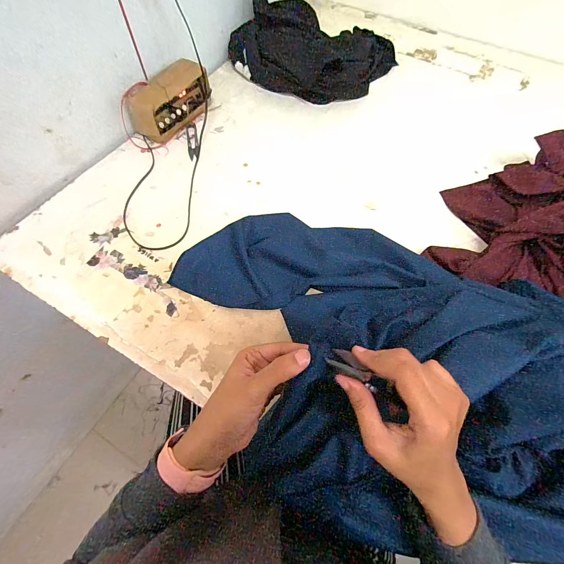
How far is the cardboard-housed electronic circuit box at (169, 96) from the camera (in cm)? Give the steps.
Edge pixels: (130, 125), (203, 81)
Real size ≈ 18.4 cm
Apparent size = √((203 − 130)² + (125 − 81)²) = 85 px
Focal length ≈ 290 px
Distance from the camera = focal length × real size / apparent size = 290 × 18.4 / 85 = 62.8 cm
